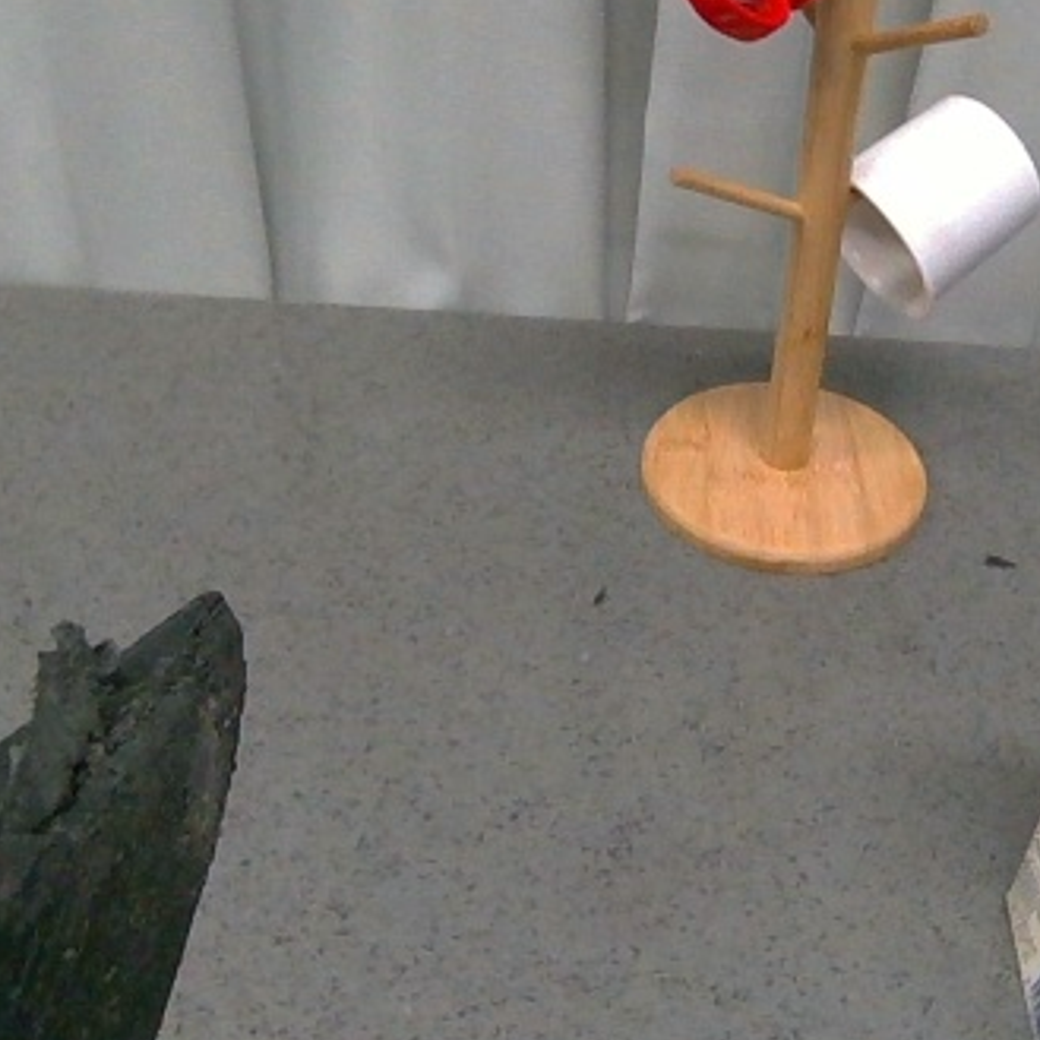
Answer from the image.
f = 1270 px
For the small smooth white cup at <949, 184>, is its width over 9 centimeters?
No
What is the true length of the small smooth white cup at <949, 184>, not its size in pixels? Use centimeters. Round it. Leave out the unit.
9
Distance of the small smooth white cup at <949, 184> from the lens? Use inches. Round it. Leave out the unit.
20
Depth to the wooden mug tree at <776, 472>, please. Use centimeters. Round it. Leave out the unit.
57
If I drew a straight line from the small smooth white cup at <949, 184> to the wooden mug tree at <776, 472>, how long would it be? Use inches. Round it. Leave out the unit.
6
